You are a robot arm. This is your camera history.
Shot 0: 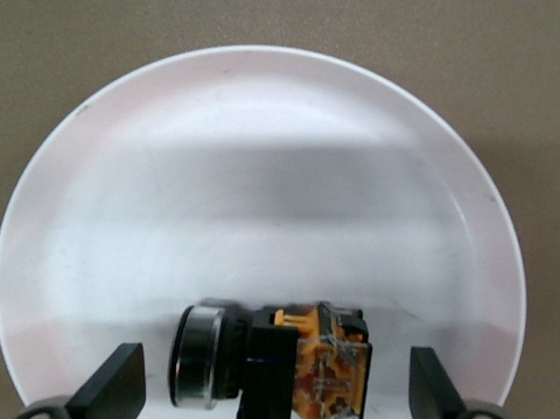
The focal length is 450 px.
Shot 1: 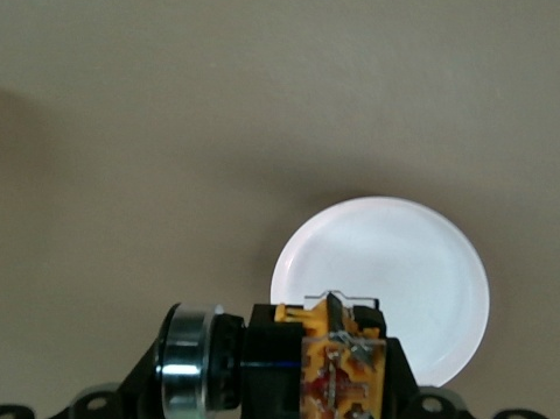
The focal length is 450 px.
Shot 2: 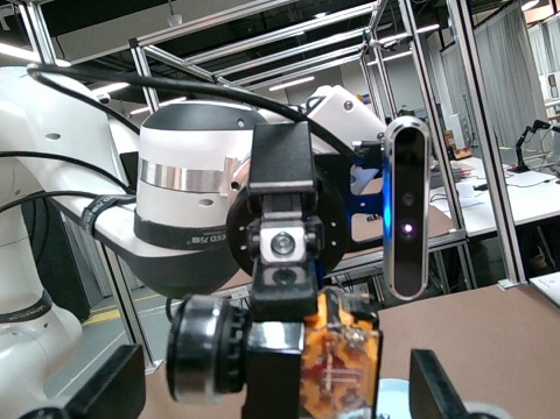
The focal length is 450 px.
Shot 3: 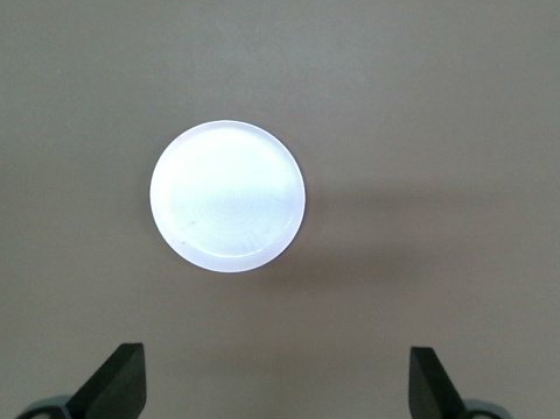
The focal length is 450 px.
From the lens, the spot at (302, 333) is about 23.3 inches away.
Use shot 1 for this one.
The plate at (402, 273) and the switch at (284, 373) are 11.2 inches apart.
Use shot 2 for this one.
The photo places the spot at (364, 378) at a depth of 7.1 inches.
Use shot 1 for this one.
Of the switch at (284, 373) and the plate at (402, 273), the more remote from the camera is the plate.
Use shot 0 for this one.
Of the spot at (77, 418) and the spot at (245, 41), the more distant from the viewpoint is the spot at (245, 41).
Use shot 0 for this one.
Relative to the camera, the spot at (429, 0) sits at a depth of 5.8 inches.
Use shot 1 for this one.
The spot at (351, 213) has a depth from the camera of 15.2 inches.
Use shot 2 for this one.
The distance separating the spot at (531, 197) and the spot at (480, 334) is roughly 59.2 inches.
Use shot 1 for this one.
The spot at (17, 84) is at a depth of 17.0 inches.
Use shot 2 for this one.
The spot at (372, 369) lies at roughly 7.1 inches from the camera.
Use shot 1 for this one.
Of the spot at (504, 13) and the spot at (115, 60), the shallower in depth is the spot at (504, 13).
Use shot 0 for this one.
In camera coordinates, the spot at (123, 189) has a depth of 6.7 inches.
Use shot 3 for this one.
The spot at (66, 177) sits 22.4 inches from the camera.
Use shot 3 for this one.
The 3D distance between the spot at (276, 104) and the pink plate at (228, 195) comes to 5.0 inches.
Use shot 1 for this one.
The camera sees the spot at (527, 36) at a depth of 13.1 inches.
